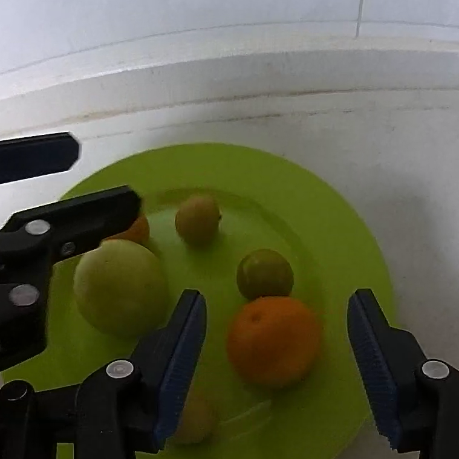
1. Which vertical direction in the image is the small yellowish fruit located at x=196, y=416 from the large pale green fruit located at x=120, y=293? Answer up or down.
down
2. Assuming the camera doesn't move, which way should the lime green plate located at x=332, y=218 be pushed sideways so it sits in the horizontal centre of the image?
left
3. Someone wants to drag the large pale green fruit located at x=120, y=293 to the small yellowish fruit located at x=196, y=416. Do they drag it right or left in the picture?
right
4. If the brown kiwi-like fruit located at x=198, y=219 stays put, which way does the large pale green fruit located at x=120, y=293 go to reach it, right or left?
right
5. Would the robot find the brown kiwi-like fruit located at x=198, y=219 too wide for its fingers, which open to 0.042 meters?
no
